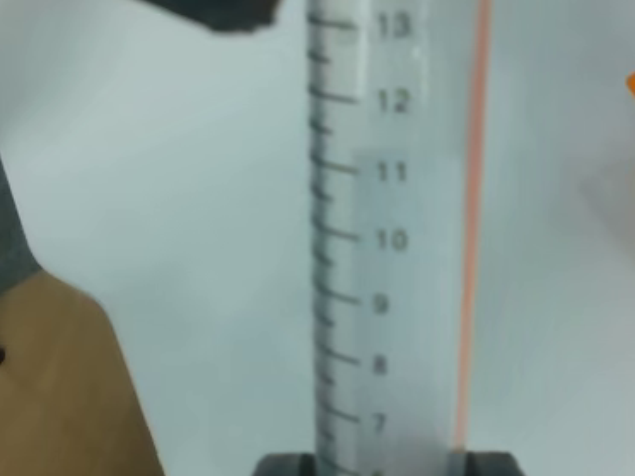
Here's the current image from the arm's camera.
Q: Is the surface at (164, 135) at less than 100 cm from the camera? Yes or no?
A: Yes.
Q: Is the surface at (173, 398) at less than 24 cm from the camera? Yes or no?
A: No.
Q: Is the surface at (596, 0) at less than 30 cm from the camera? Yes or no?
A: No.
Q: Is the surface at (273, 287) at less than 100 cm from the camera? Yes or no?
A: Yes.
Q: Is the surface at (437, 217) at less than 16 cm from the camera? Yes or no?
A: Yes.
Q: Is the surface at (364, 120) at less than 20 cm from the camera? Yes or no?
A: Yes.
